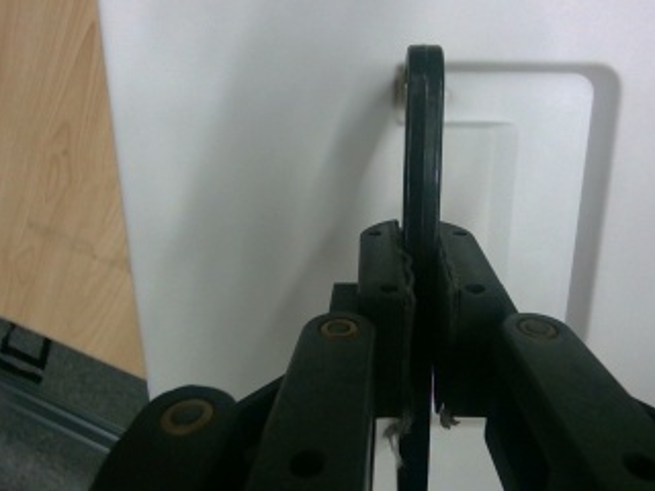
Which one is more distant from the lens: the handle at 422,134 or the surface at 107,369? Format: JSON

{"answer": "surface at 107,369"}

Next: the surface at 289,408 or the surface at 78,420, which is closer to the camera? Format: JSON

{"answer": "surface at 289,408"}

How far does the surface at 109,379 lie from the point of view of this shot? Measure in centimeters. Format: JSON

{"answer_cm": 114.4}

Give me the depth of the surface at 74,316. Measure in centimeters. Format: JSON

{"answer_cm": 36.5}

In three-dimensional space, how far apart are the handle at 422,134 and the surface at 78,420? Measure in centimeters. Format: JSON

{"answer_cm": 134.5}

